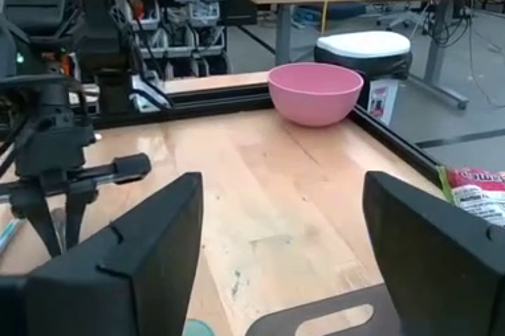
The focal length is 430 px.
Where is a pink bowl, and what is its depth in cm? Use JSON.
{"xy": [316, 105], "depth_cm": 63.3}
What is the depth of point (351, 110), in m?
0.700
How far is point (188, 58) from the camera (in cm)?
233.6
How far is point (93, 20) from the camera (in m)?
0.590
